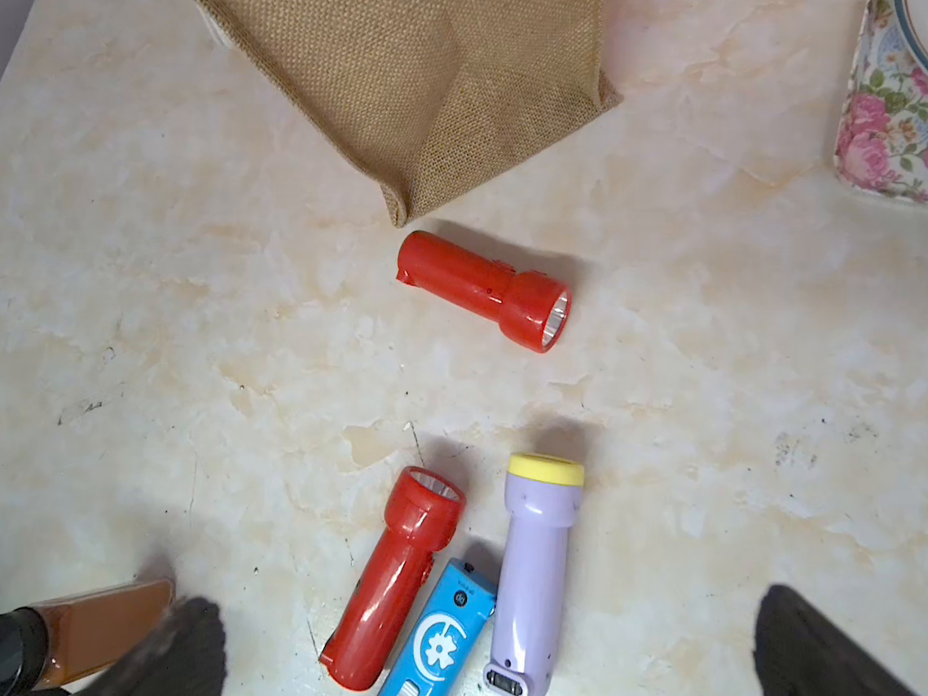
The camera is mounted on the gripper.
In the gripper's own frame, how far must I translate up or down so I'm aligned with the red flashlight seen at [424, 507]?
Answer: The up/down move of the end effector in its own frame that lines it up with the red flashlight seen at [424, 507] is 15.3 cm down.
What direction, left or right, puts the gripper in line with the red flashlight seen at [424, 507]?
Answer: It's left for the red flashlight seen at [424, 507].
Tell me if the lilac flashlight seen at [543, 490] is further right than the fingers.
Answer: Yes
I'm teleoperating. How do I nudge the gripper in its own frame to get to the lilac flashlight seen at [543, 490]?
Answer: It's 2.9 cm to the right, 13.3 cm down and 17.3 cm forward in the gripper's frame.
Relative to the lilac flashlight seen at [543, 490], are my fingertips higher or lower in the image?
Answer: The fingertips are lower in the image.
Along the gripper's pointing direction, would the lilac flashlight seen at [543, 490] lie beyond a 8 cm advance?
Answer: Yes
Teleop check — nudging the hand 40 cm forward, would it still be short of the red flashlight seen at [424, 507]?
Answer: No
